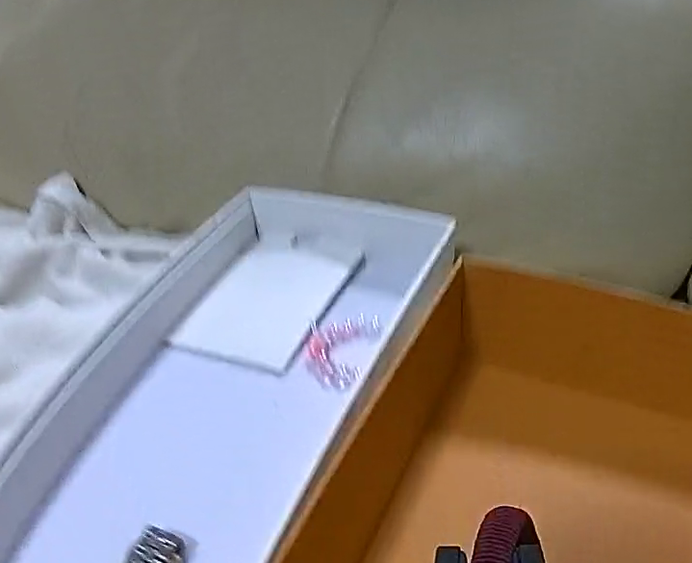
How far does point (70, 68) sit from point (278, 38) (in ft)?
0.760

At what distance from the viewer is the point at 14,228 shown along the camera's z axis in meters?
0.467

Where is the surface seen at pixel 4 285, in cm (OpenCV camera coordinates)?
(-24.3, -1.1, 37.0)

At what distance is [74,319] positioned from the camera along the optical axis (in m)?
0.352

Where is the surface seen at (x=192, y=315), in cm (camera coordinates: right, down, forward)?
(-8.7, 1.6, 32.5)

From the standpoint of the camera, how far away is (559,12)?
35.3 centimetres

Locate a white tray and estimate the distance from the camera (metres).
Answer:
(191, 457), 0.250 metres

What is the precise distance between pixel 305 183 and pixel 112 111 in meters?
0.208

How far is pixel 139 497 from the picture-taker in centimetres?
23.4

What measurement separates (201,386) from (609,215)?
24.9cm

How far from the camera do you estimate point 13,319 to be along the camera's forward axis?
1.147 ft

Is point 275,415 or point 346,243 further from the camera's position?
point 346,243

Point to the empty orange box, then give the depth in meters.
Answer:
(634, 445), 0.226 meters

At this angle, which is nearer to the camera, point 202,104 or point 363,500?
point 363,500

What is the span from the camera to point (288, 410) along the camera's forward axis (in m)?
0.266

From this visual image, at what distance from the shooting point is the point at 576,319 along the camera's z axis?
0.239 metres

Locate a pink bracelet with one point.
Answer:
(341, 353)

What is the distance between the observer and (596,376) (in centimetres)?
24.7

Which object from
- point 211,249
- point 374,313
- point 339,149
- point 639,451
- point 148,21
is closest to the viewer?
point 639,451

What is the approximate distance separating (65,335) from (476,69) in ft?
0.979
